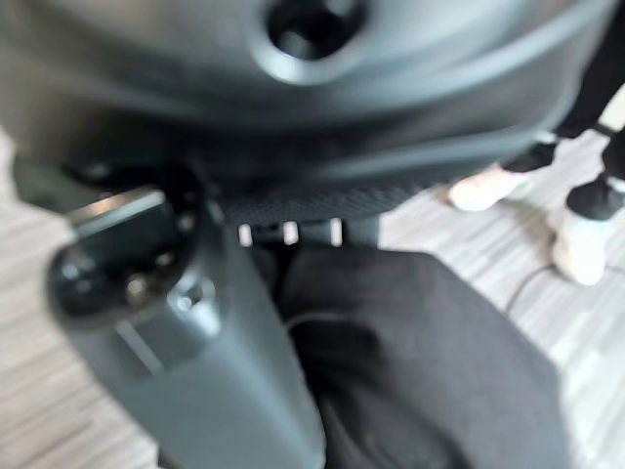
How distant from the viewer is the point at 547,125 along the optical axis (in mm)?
61

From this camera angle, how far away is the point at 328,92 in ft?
0.171

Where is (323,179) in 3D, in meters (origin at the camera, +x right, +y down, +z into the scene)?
(0.003, -0.015, 0.066)

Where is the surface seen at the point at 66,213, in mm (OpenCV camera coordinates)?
(-52, -7, 63)

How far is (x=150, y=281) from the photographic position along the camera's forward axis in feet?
0.192

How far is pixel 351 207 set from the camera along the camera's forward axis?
10.9cm

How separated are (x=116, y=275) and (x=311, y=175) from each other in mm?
46

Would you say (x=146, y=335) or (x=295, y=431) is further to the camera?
(x=295, y=431)

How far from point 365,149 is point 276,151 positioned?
0.018 meters

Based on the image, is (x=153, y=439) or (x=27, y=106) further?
(x=153, y=439)

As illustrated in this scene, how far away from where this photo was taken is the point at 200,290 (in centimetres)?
5.8

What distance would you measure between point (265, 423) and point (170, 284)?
4.4 cm

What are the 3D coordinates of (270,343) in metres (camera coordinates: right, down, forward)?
(-0.011, 0.026, 0.077)

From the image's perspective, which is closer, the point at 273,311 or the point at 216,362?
the point at 216,362

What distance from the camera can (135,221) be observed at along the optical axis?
5.7 centimetres

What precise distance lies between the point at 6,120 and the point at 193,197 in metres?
0.034

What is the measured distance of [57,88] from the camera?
51mm

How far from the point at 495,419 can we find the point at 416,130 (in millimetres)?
128

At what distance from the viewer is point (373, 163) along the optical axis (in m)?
0.063

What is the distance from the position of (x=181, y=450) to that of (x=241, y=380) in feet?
0.085

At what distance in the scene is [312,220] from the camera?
11.5cm
